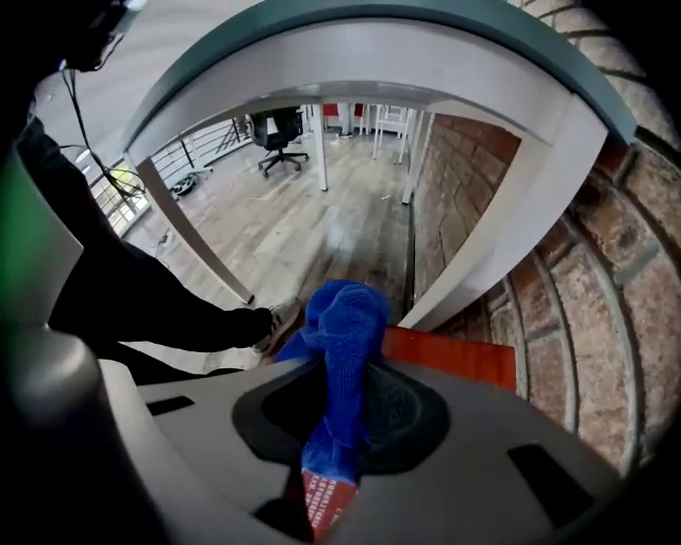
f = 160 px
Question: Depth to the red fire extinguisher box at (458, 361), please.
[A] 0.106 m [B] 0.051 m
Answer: A

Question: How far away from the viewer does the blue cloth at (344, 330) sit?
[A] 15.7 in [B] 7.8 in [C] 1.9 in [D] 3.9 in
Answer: D

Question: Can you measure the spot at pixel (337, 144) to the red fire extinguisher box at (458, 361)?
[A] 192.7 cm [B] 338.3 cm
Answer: B

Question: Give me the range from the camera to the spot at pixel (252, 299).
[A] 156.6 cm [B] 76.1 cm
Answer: B

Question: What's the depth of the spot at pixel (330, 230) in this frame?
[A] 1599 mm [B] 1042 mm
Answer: B

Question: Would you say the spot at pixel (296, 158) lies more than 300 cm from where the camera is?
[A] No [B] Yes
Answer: A

